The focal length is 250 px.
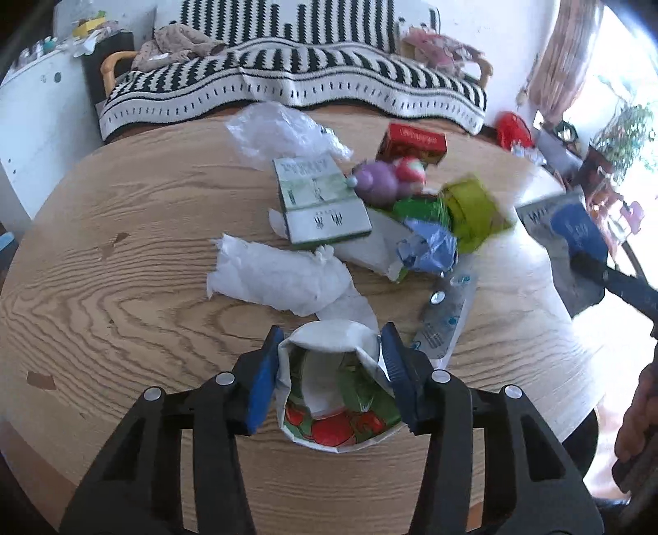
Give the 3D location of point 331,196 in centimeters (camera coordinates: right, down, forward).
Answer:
(0.1, -5.2, 18.6)

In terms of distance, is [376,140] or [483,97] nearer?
[376,140]

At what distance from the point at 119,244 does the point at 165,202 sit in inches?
2.77

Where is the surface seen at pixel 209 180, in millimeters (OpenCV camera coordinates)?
(-138, -98, 255)

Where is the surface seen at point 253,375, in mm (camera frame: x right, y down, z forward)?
(-26, 38, 79)

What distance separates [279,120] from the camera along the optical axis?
193 millimetres

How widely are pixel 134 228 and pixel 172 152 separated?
155 mm

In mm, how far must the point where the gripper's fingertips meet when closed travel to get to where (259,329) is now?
63

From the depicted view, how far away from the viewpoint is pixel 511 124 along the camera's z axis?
1.497 m

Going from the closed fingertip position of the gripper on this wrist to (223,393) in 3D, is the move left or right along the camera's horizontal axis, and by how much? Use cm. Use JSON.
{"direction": "left", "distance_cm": 3.3}

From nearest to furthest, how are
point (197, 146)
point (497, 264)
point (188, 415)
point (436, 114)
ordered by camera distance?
point (188, 415) → point (497, 264) → point (197, 146) → point (436, 114)

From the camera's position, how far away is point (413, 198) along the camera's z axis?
181 mm

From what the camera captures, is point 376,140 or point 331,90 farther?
point 331,90

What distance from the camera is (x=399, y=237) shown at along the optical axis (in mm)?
183

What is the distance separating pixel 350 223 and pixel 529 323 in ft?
0.683

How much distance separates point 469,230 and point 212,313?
0.715 feet

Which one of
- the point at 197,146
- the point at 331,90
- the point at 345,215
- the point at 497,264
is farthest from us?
the point at 331,90

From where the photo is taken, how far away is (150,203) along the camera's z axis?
22.8 centimetres

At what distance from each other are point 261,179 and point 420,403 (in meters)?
0.261

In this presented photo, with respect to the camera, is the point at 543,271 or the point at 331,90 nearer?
the point at 543,271

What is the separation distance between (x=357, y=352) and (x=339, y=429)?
0.134ft

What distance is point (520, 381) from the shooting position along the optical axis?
0.518 ft

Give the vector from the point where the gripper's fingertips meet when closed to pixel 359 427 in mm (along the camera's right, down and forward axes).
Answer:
(14, 38, -33)

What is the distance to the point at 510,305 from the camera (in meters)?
0.202

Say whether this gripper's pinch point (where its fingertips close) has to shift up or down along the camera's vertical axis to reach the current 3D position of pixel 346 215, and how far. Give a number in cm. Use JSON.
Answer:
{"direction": "up", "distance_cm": 7.0}

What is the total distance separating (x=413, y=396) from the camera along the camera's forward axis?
7.0cm

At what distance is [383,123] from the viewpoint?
390 mm
